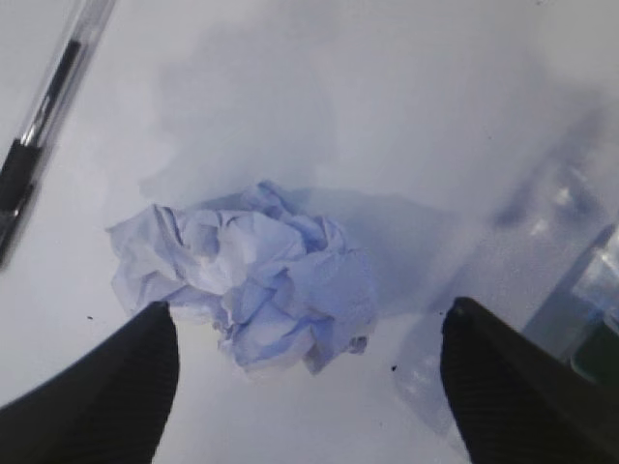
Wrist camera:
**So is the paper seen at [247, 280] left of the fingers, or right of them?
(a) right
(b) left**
b

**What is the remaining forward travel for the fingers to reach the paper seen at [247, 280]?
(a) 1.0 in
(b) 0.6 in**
b

